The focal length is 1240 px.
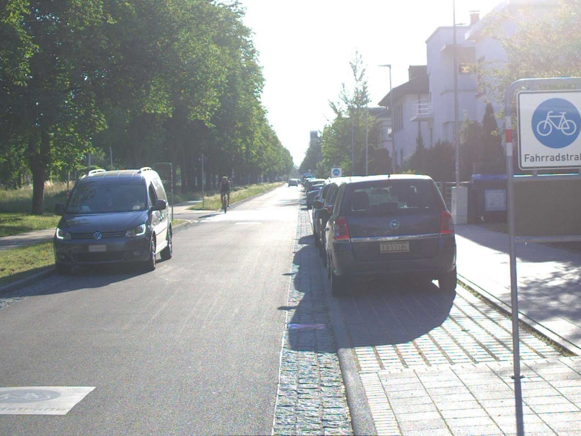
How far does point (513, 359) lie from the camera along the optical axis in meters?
10.8

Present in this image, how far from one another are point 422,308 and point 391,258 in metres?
1.34

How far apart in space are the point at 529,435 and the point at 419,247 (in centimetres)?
895

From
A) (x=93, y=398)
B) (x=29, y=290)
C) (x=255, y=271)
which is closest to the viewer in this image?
(x=93, y=398)

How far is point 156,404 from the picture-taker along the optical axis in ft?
29.6

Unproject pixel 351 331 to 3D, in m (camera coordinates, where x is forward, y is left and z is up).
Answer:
(13.40, -0.66, -1.21)

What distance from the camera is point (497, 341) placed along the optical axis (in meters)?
12.0

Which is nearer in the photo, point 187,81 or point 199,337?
point 199,337

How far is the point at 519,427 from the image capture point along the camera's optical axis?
7774mm

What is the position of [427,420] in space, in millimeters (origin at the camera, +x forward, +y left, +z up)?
(8227, -909, -1332)

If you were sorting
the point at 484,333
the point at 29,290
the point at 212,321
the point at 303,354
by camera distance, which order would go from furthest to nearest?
the point at 29,290 > the point at 212,321 > the point at 484,333 > the point at 303,354

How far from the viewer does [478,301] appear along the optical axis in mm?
15825

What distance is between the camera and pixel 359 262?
16.4 meters

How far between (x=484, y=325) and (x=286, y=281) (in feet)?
22.0

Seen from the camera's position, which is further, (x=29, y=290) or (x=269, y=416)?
(x=29, y=290)

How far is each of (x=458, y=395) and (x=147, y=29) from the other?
125 ft

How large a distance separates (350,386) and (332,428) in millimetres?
1790

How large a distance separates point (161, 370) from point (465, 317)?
4.75 metres

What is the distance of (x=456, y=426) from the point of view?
7.96 m

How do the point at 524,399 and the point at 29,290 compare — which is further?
the point at 29,290

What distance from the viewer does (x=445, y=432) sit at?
7831 millimetres

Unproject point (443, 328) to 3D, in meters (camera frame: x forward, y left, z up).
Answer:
(13.17, -1.62, -1.16)

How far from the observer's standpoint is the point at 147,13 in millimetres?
44454
